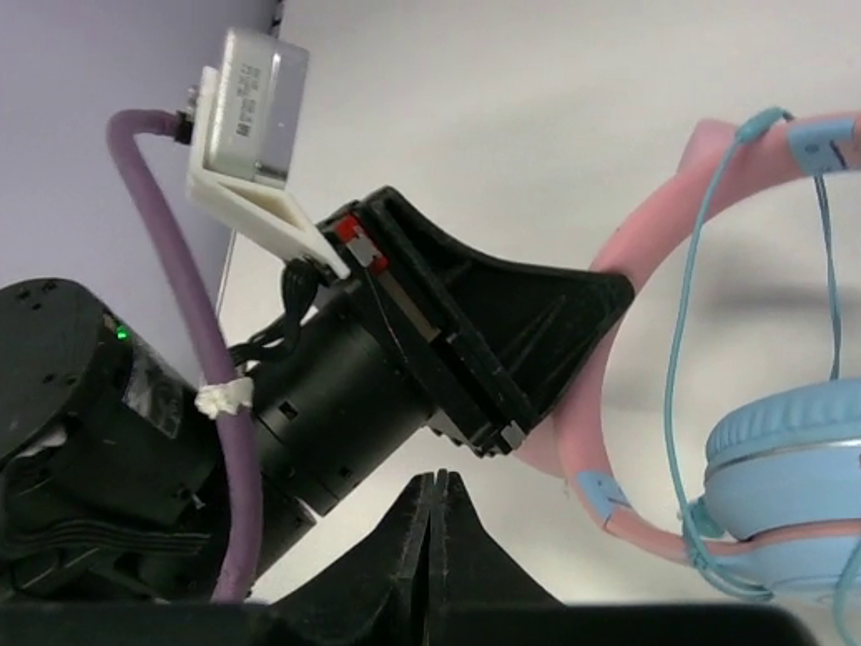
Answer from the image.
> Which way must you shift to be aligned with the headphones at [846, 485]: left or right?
Right
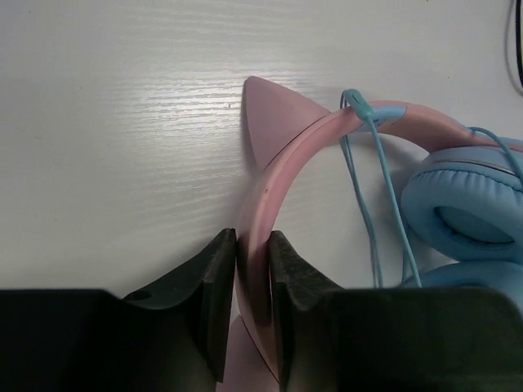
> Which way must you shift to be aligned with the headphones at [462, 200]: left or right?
Right
